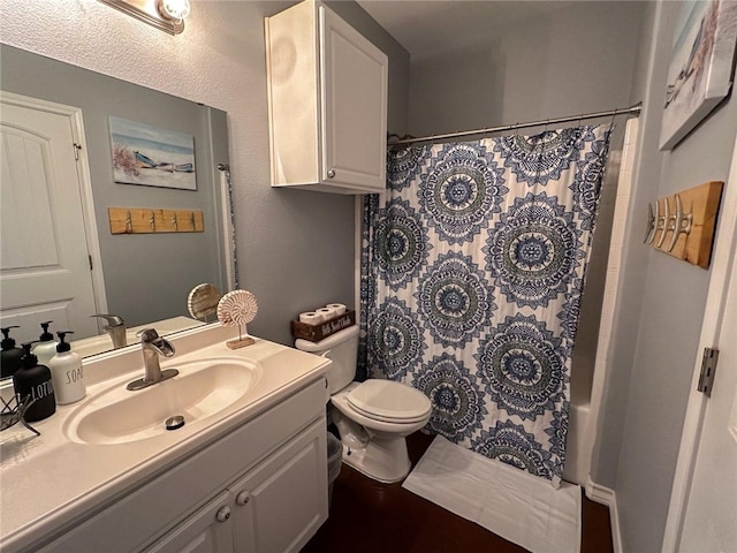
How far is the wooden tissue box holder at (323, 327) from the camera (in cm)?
170.6
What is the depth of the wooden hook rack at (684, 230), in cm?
75.7
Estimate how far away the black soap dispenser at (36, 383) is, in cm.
81.0
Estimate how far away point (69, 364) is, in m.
0.88
